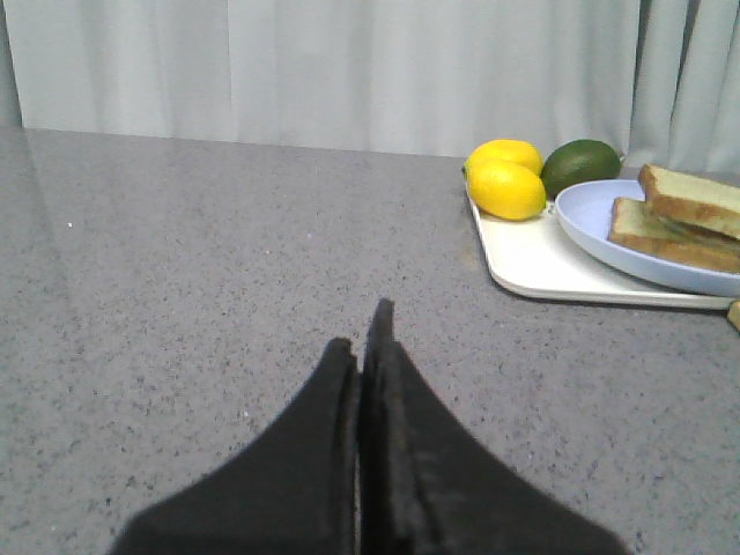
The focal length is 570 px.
Tell me which of the spot at pixel column 100, row 359 and the spot at pixel column 663, row 35 is more distant from the lens.
[A] the spot at pixel column 663, row 35
[B] the spot at pixel column 100, row 359
A
Quick one: depth of the spot at pixel column 379, row 465?
[A] 85 millimetres
[B] 55 millimetres
A
Tell me whether the spot at pixel column 319, row 66 is closer to the camera than the spot at pixel column 106, row 330.
[A] No
[B] Yes
A
Camera-to-spot at pixel column 34, row 322 range?
[A] 382 millimetres
[B] 770 millimetres
[C] 189 millimetres
A
